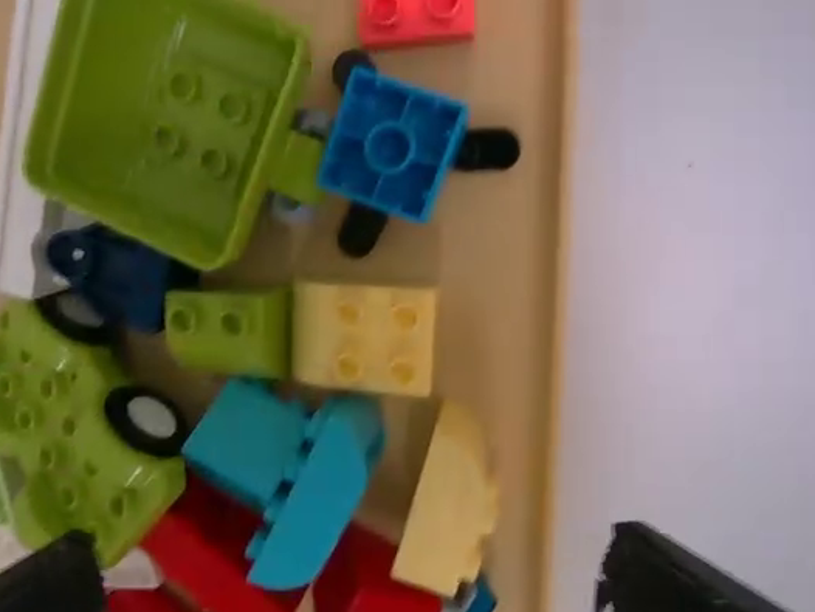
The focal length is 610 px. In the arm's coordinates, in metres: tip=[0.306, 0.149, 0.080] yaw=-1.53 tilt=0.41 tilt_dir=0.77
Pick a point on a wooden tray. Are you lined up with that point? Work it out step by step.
Wooden tray: pixel (543, 352)
Where the gripper would land: (438, 409)
Error right in the picture ≈ 0.030 m
Error up in the picture ≈ 0.017 m
Picture right, in the arm's axes = (cos(yaw), sin(yaw)) = (cos(-1.53), sin(-1.53)) = (0.041, -0.999)
Picture up, in the arm's axes = (-sin(yaw), cos(yaw)) = (0.999, 0.041)
Move = error right × picture right + error up × picture up = 0.030 × (0.041, -0.999) + 0.017 × (0.999, 0.041) = (0.018, -0.029) m
Target = tip + move = (0.306, 0.149) + (0.018, -0.029) = (0.324, 0.120) m
Distance to move = √(0.018² + (-0.029)²) = 0.034 m
Lined up (within 0.02 m)? 0.034 ≥ 0.02, so no
